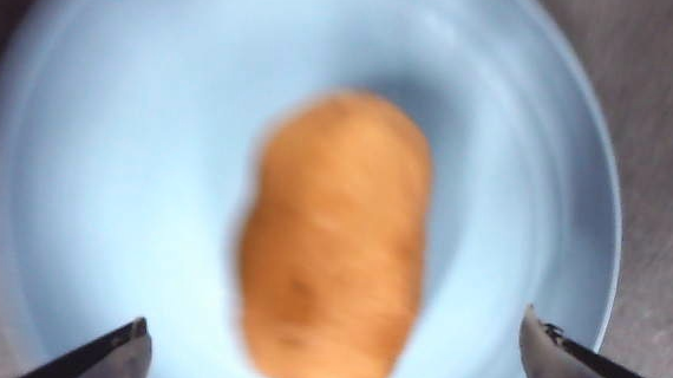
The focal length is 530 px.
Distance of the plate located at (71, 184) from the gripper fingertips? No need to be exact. 12 cm.
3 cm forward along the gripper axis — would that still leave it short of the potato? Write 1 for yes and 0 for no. 0
